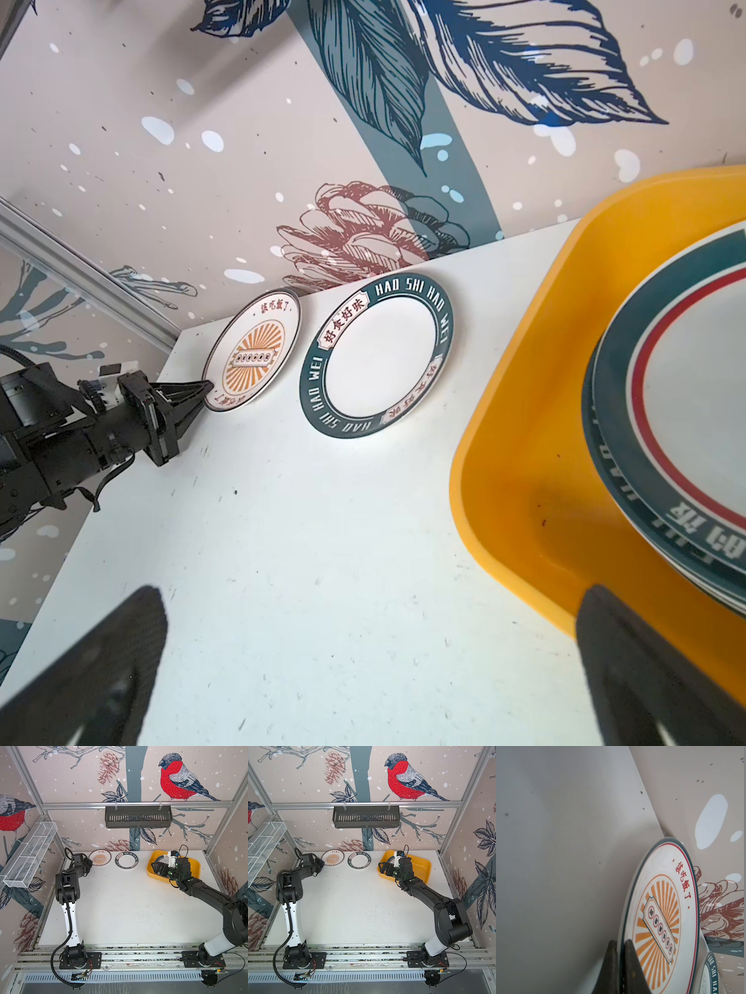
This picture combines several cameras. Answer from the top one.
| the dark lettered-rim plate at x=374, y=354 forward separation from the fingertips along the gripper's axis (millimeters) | 325 |
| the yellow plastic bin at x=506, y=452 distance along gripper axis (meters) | 0.150 |
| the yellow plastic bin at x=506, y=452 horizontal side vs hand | right |
